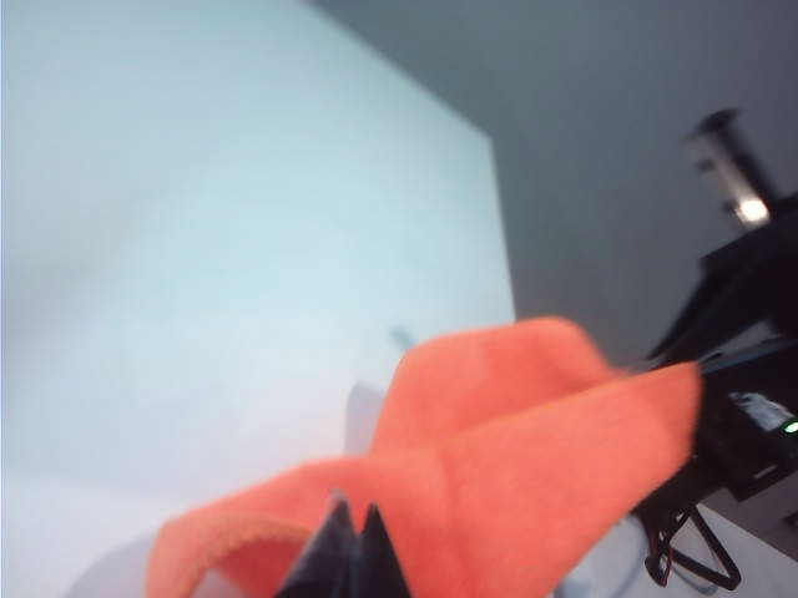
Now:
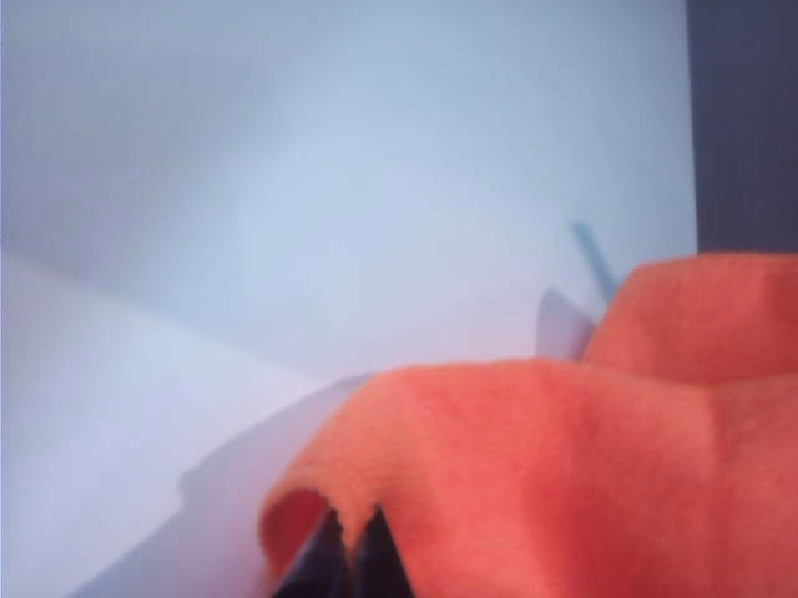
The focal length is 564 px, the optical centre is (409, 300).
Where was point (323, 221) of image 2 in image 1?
[133, 365]
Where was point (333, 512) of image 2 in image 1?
on the gripper
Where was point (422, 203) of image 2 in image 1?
[232, 335]
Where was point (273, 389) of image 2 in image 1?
[85, 510]
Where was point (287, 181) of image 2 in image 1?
[97, 338]
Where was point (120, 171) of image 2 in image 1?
out of view
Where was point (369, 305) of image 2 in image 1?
[181, 427]
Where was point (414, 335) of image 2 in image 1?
[227, 445]
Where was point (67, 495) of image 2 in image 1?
out of view
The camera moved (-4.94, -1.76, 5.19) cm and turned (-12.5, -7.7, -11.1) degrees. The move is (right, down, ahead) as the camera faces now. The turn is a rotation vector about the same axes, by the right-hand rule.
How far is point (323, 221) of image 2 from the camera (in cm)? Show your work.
Same point in image 1: (133, 365)
Lens distortion: small
Corrected for the turn = (133, 365) rotated by (12.5, 7.7, 11.1) degrees = (224, 197)
Parallax in x = 224 - 323 = -99 px
Pixels from centre = 224 - 409 = -185 px
Depth = (focal length * move right - pixels from centre * move ahead) / parallax = (564 * (-4.94) - (-185) * 5.19) / (-99) = (-2786.16 - (-960.15)) / (-99) = -1826.01 / (-99) = 18.4 cm
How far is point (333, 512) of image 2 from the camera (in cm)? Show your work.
Same point in image 1: it moves with the camera, so can't triangulate
Depth ~ 9.1 cm
